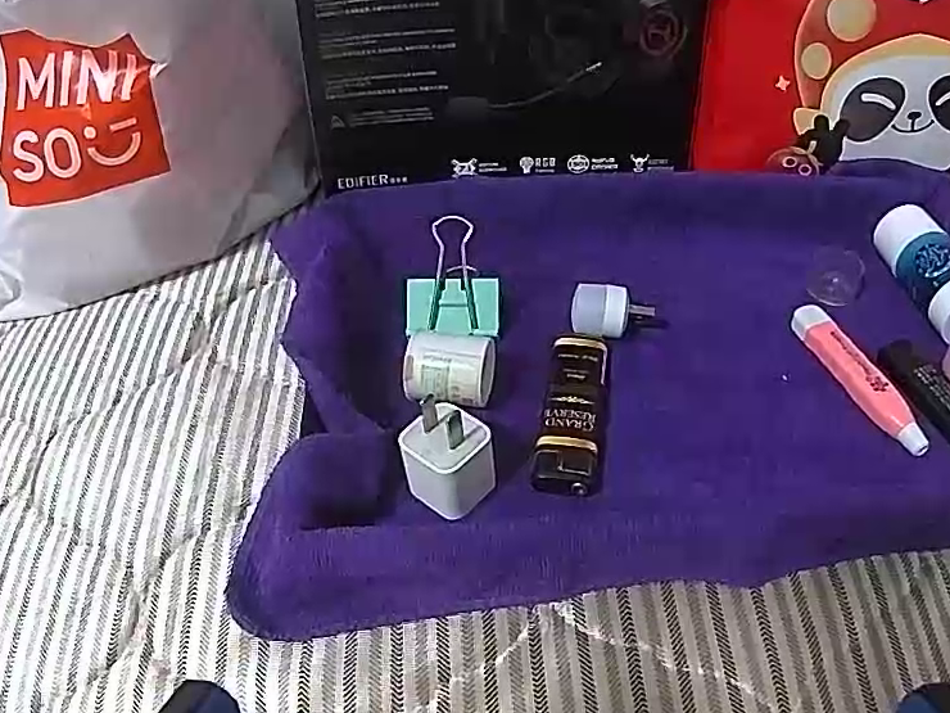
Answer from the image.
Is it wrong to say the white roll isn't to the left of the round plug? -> yes
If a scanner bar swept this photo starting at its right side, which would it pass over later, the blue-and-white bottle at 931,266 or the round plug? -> the round plug
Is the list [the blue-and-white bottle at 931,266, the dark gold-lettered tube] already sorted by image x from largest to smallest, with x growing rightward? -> yes
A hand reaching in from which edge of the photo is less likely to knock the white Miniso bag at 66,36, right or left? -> right
